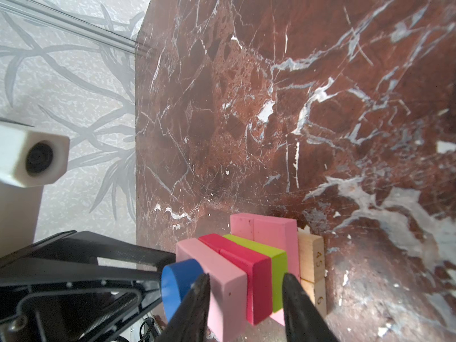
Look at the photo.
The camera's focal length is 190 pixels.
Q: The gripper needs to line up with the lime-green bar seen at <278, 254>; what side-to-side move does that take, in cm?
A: 2.1 right
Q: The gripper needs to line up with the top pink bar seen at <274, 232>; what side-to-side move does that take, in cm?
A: 2.2 right
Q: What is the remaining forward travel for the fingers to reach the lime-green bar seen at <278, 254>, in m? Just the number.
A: 0.019
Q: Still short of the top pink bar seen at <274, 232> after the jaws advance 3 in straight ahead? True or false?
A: false
